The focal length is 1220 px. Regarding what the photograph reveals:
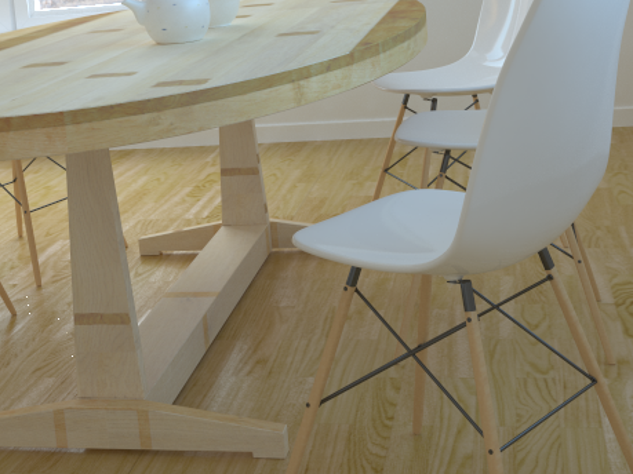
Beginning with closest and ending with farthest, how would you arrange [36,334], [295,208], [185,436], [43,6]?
1. [185,436]
2. [36,334]
3. [295,208]
4. [43,6]

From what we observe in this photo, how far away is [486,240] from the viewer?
5.68 ft

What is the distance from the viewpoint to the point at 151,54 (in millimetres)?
2412

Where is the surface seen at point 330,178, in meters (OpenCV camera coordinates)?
(0.05, -0.21, 4.49)

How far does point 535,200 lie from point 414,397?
2.21ft

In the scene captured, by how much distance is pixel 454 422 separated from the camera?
95.4 inches

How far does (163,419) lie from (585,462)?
2.46 feet

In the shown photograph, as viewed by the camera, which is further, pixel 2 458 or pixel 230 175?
pixel 230 175

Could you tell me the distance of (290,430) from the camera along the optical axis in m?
2.43

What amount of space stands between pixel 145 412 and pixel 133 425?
1.4 inches

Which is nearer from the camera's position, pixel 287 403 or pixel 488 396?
pixel 488 396

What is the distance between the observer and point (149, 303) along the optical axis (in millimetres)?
3230

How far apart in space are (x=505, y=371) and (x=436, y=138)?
511mm

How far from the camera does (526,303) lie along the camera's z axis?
3.04 m

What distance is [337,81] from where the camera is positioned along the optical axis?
2.15 m

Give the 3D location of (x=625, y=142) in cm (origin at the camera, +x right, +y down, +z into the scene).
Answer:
(115, -36, 471)

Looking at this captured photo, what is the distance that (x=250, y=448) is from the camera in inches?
91.2

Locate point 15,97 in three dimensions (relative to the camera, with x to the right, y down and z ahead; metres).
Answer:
(-0.49, -0.23, 1.97)

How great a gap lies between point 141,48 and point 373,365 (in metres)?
0.84

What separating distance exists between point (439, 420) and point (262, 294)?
36.0 inches

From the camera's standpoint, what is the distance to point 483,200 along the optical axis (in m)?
1.69

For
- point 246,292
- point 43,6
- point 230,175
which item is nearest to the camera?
point 246,292

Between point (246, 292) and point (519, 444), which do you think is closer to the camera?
point (519, 444)
